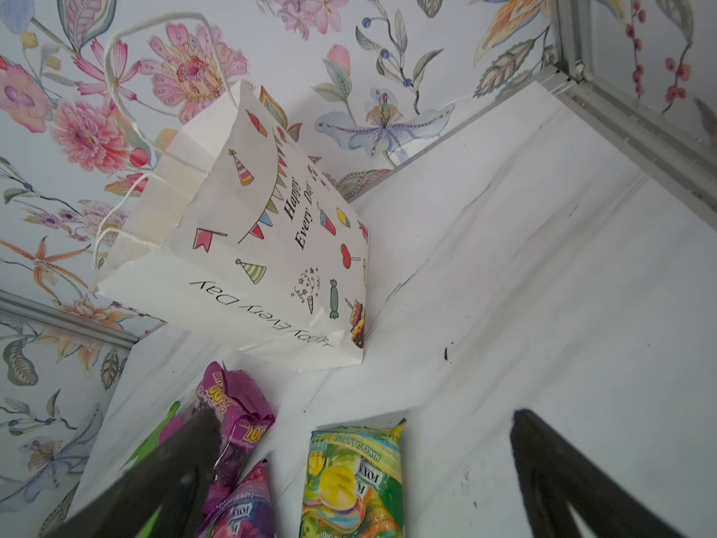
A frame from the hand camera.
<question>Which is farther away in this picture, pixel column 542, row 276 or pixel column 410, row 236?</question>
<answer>pixel column 410, row 236</answer>
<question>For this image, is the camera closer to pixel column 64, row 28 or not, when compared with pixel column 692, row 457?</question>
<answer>nope</answer>
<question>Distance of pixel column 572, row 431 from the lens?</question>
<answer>around 24.6 centimetres</answer>
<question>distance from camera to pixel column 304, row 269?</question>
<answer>around 30.6 centimetres</answer>
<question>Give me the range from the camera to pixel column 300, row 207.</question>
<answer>around 31.8 centimetres</answer>
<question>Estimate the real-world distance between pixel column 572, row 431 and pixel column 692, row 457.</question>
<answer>around 6.7 centimetres</answer>
